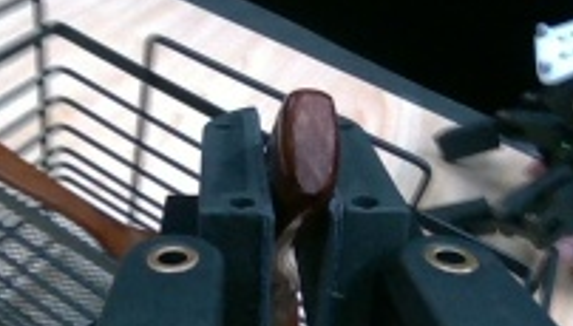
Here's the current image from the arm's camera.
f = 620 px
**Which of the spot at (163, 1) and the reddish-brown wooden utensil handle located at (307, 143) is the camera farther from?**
The spot at (163, 1).

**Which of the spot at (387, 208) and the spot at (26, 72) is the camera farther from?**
The spot at (26, 72).

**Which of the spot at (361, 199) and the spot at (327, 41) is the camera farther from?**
The spot at (327, 41).

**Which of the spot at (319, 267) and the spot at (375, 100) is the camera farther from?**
The spot at (375, 100).

